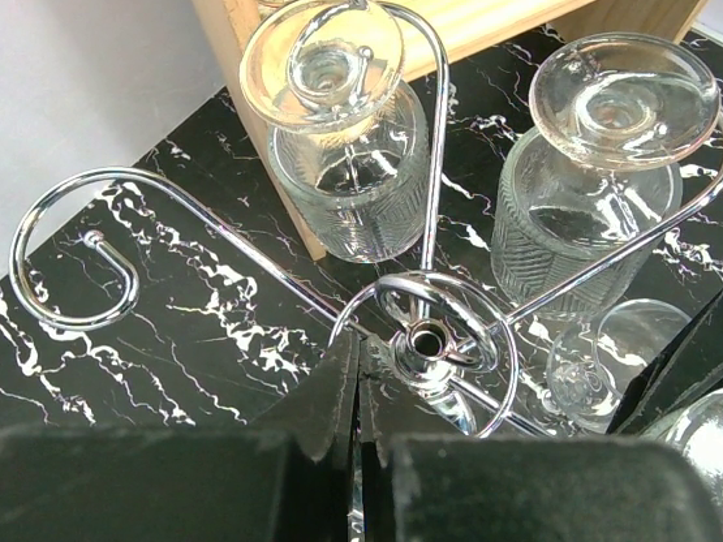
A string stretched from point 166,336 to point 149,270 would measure 7.5 centimetres.
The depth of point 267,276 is 51.2 centimetres.
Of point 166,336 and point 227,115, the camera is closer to point 166,336.
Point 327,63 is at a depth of 17.4 centimetres.
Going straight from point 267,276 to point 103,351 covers 17.3 centimetres.
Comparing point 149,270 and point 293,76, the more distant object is point 149,270.
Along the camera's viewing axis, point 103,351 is 49.0 centimetres out.
